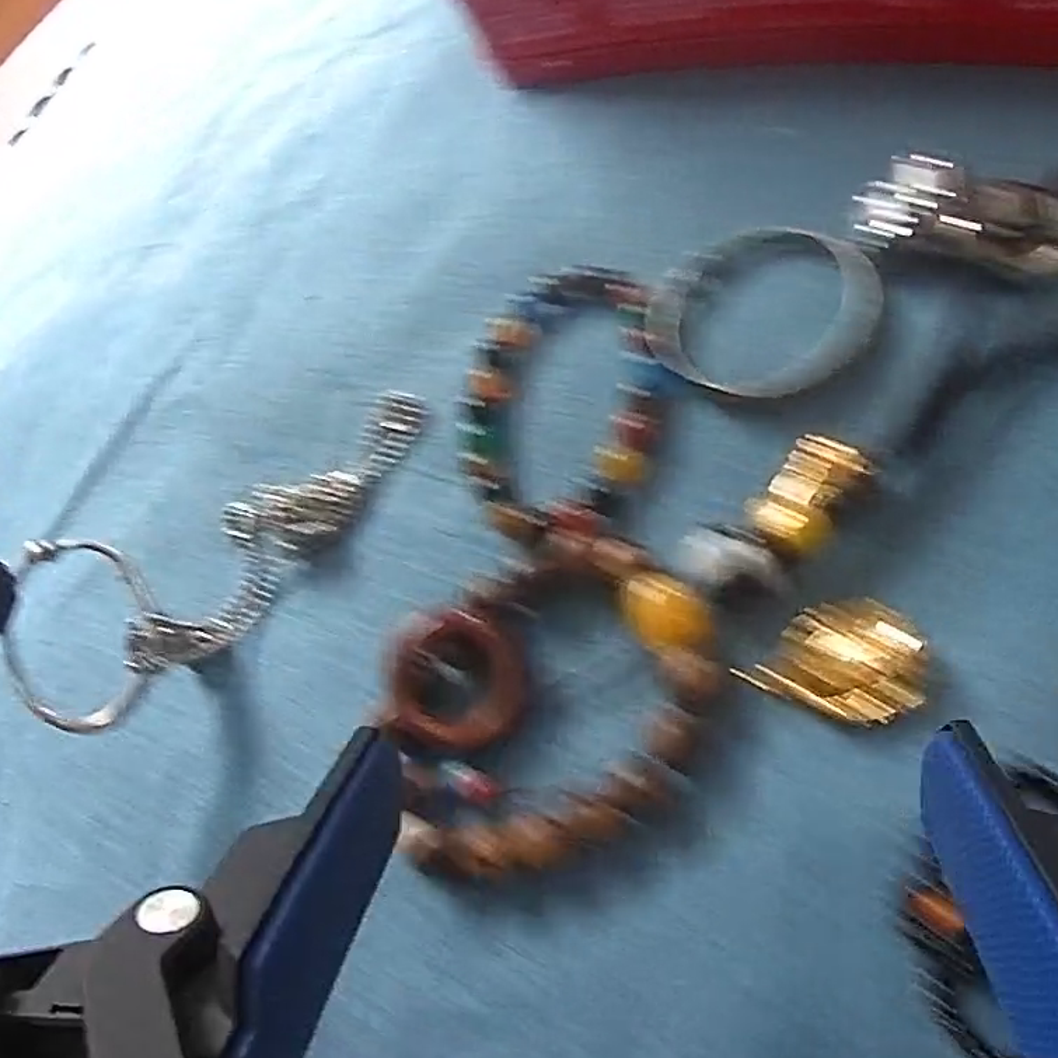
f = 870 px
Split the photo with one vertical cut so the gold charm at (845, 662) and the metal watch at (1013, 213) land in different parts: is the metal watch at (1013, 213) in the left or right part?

right

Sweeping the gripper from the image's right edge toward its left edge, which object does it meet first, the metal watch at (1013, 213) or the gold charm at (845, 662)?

the metal watch

